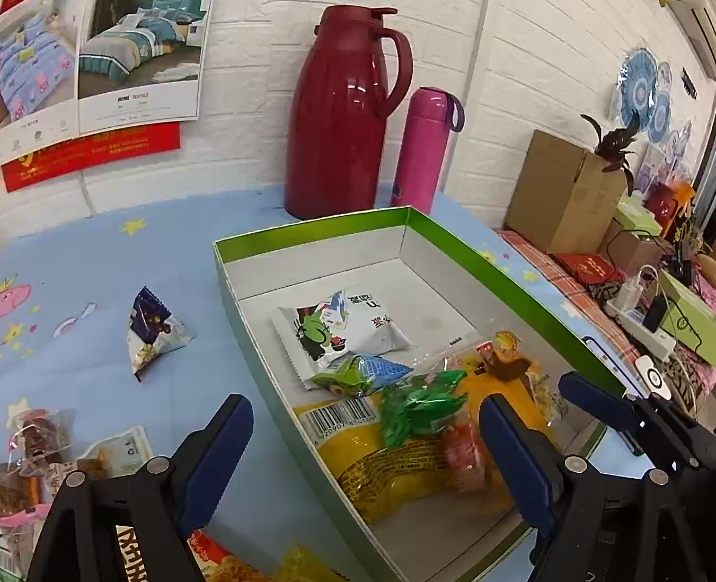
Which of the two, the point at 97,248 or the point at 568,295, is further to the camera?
the point at 568,295

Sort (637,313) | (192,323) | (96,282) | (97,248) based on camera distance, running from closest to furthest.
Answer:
(192,323), (96,282), (97,248), (637,313)

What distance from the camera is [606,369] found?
188 millimetres

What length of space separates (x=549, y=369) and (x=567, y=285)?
41.2 cm

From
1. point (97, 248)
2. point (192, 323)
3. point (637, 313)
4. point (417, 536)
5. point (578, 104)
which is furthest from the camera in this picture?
point (578, 104)

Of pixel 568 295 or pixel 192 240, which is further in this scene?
pixel 568 295

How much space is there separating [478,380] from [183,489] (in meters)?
0.190

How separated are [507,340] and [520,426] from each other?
17.2 centimetres

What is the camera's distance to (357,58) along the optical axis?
1.060 ft

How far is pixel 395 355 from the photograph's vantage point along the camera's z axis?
10.53 inches

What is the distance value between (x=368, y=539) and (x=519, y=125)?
2.434 ft

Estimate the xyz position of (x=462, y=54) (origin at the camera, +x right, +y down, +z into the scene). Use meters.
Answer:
(0.182, -0.426, 0.448)

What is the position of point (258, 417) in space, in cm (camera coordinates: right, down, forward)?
(-7.0, 8.8, 20.8)

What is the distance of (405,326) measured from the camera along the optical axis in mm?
297

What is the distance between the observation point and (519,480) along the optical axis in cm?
7.1

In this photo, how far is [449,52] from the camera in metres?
0.441

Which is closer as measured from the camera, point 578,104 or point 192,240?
point 192,240

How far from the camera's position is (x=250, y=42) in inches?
13.73

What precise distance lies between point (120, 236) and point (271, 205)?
23.2 cm

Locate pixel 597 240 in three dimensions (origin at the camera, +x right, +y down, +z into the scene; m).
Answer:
(0.615, -0.141, 0.670)

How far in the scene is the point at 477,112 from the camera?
0.532 meters

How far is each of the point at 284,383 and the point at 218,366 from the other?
2.23 inches

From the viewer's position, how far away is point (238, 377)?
0.761 feet
